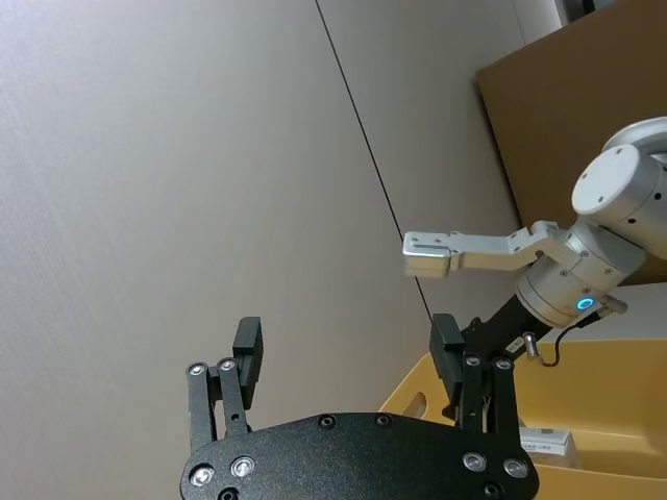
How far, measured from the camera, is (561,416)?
50.6cm

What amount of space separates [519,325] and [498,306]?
1.431ft

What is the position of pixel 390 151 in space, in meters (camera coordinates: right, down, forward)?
(0.085, -0.147, 0.601)

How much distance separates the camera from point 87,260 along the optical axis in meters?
0.297

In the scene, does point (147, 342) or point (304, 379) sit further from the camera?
point (304, 379)

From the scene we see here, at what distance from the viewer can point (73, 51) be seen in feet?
1.020

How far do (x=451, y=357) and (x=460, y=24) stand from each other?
2.880ft

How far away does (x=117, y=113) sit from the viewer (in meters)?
0.328

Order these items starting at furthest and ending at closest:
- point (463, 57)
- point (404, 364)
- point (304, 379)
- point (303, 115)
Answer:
point (463, 57)
point (404, 364)
point (303, 115)
point (304, 379)

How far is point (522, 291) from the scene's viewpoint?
0.364 meters

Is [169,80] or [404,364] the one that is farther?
[404,364]

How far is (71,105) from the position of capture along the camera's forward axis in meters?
0.304

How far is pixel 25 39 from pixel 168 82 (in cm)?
10.4

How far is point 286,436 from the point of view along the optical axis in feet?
0.423

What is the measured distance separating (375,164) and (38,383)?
0.449 metres

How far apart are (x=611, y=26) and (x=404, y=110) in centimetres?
37.2

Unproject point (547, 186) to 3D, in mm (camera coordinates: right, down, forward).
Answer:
(442, -134, 836)

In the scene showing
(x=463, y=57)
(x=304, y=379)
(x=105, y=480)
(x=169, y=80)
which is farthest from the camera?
(x=463, y=57)

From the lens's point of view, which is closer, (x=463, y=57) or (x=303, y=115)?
(x=303, y=115)

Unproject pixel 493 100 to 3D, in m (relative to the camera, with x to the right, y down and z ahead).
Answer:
(0.329, -0.310, 0.832)

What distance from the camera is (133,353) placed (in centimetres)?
31.1

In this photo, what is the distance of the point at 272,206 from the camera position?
43.1 centimetres

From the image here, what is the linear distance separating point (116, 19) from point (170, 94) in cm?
6.9
